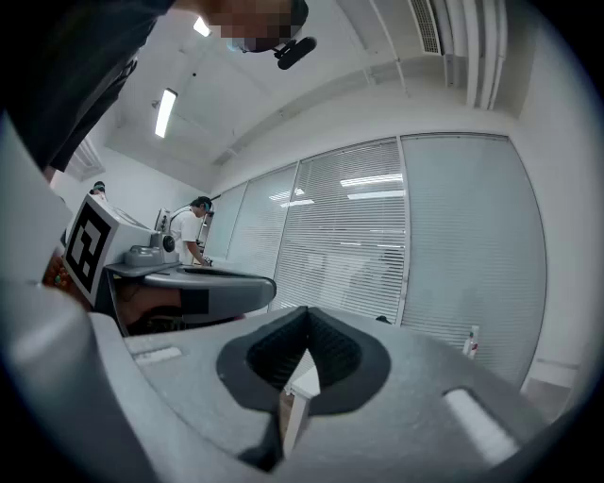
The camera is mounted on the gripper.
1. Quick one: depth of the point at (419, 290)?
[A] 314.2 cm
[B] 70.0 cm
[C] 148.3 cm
B
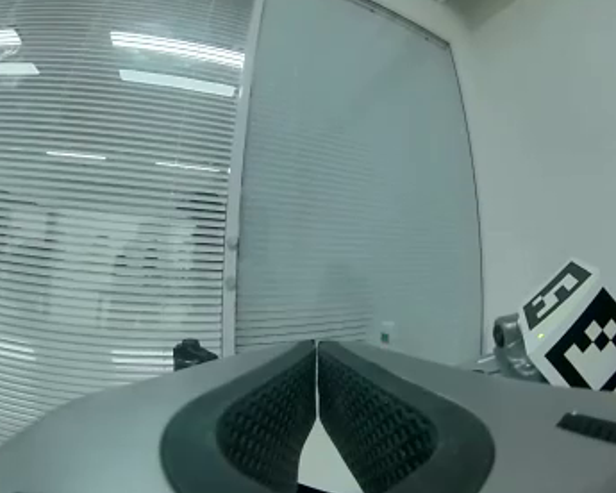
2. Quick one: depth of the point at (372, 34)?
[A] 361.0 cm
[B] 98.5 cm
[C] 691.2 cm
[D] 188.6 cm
B
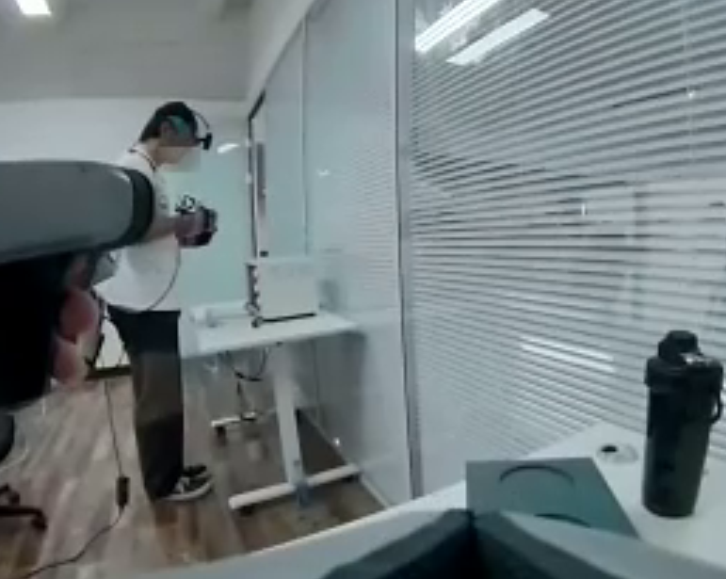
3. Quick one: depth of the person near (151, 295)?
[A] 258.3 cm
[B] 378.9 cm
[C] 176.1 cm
C
